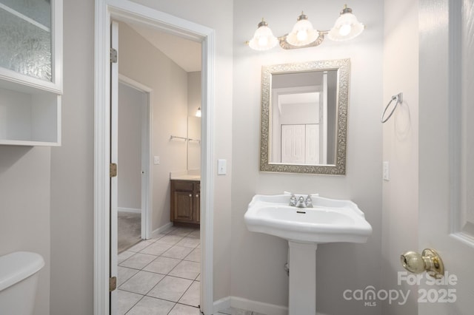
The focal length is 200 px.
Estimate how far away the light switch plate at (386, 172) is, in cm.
133.1
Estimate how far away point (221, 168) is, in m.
1.603
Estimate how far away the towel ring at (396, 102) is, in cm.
119.4
